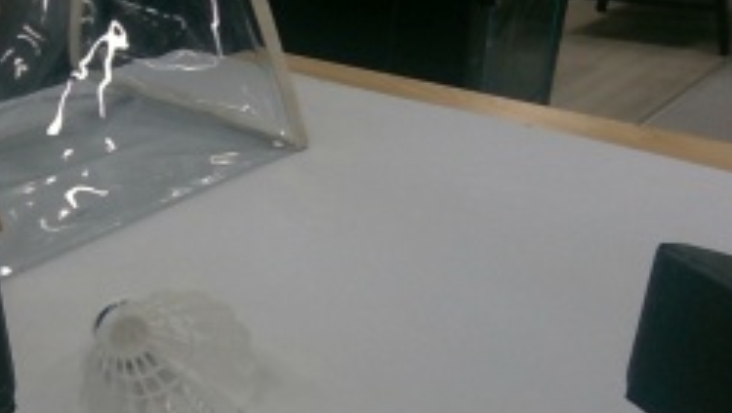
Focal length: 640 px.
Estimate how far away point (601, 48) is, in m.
2.935
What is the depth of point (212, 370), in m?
0.268
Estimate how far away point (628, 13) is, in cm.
347.2
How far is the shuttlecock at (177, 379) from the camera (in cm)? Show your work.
Actual size: about 7.3 cm
Edges: (83, 379), (256, 379)
Size in the image = 256 - 83 = 173 px
Depth = focal length * actual size / size in the image = 640 * 7.3 / 173 = 27.0 cm
